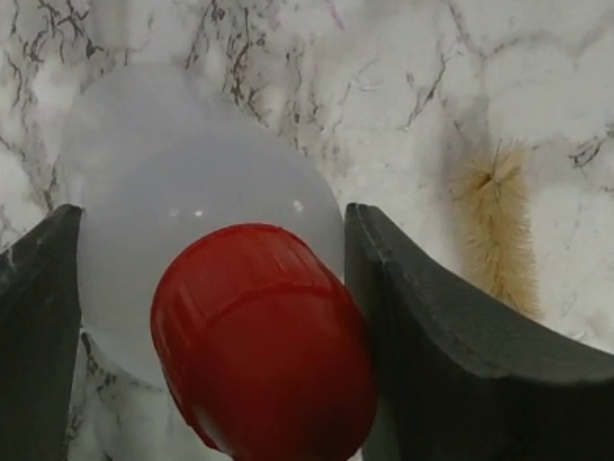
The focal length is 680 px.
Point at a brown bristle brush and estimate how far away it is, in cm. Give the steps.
Pixel: (491, 199)
Endpoints: (463, 237), (529, 231)
Span in pixels = sqrt((529 - 463)^2 + (237 - 231)^2) = 66 px
True span ≈ 2.7 cm
Depth = focal length * true span / span in pixels = 680 * 2.7 / 66 = 27.8 cm
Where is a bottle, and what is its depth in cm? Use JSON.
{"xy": [223, 317], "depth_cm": 10.4}
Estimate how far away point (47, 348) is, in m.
0.108
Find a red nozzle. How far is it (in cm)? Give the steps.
Pixel: (260, 341)
Endpoints: (171, 389), (363, 331)
Span in pixels = sqrt((363 - 171)^2 + (389 - 331)^2) = 201 px
True span ≈ 3.2 cm
Depth = focal length * true span / span in pixels = 680 * 3.2 / 201 = 10.8 cm
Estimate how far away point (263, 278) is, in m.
0.107
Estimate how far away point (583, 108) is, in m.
0.254
